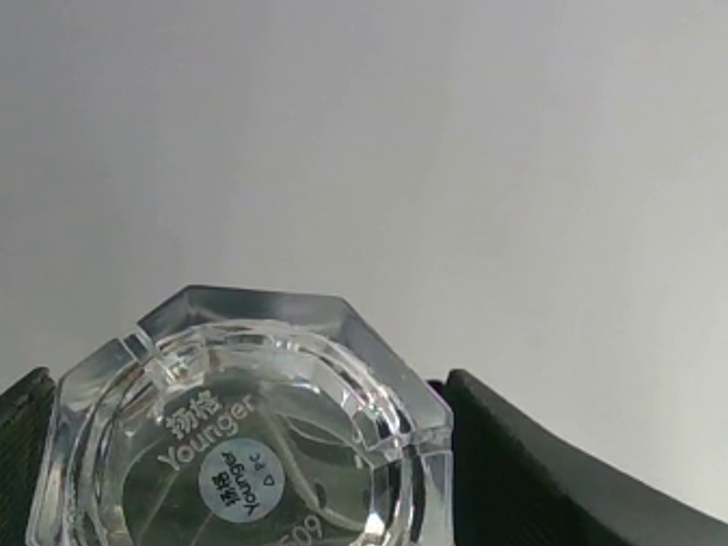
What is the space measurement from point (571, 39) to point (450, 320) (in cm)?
28.6

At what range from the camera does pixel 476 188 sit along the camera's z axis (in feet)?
2.707

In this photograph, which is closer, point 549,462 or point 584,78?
point 549,462

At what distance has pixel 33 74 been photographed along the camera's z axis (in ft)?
2.396

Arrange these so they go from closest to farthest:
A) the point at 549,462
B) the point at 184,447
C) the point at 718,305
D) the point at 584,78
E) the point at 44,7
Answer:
1. the point at 549,462
2. the point at 184,447
3. the point at 44,7
4. the point at 584,78
5. the point at 718,305

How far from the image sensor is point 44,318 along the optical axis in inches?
30.27

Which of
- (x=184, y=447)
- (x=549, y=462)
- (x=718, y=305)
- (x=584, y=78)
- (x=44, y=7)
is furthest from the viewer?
(x=718, y=305)

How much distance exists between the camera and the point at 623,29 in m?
0.828

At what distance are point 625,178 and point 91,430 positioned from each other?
789 millimetres

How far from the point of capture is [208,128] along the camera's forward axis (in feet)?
2.521

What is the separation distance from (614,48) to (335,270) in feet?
1.098

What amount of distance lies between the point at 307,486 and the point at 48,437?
0.042 metres

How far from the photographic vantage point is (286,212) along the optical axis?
31.28 inches

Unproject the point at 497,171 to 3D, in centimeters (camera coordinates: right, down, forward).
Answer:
(12.5, -9.6, 82.6)

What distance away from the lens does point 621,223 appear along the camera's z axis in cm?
85.8

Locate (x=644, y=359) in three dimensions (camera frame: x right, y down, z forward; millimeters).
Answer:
(279, 87, 886)

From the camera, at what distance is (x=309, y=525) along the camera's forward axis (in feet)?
0.417

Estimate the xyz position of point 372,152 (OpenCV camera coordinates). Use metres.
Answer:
(0.006, -0.112, 0.801)

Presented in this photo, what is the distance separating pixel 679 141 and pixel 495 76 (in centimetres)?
19.4

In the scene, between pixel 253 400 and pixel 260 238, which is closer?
pixel 253 400

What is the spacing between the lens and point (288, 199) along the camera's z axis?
793 millimetres

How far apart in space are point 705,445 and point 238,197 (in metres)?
0.546

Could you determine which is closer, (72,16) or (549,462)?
(549,462)
